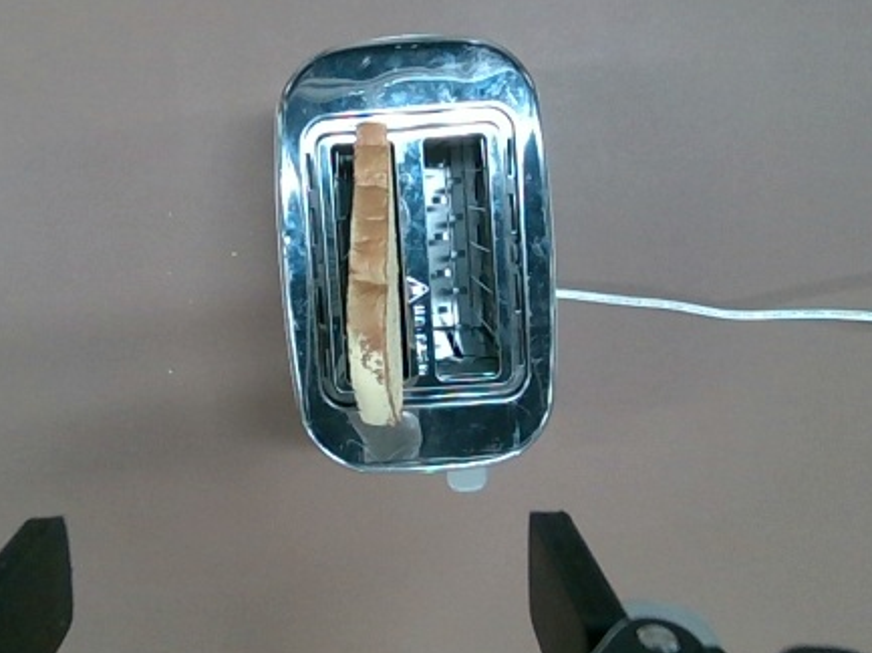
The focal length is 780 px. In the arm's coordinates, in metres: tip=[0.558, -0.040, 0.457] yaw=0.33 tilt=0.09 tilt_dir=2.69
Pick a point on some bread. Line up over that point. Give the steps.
Bread: pixel (375, 351)
Going straight down, the gripper lands at: (350, 351)
Offset right in the image ≈ 0.012 m
Offset up in the image ≈ 0.000 m
Image right, in the arm's axes = (cos(yaw), sin(yaw)) = (cos(0.33), sin(0.33)) = (0.946, 0.324)
Image up, in the arm's axes = (-sin(yaw), cos(yaw)) = (-0.324, 0.946)
Move = offset right · image right + offset up · image up = 0.012 · (0.946, 0.324) + 0.000 · (-0.324, 0.946) = (0.011, 0.004) m
Target = tip + move = (0.558, -0.040) + (0.011, 0.004) = (0.569, -0.036) m
Length of the move = √(0.011² + 0.004²) = 0.012 m
Lined up to begin with (within 0.02 m)? 0.012 < 0.02, so yes
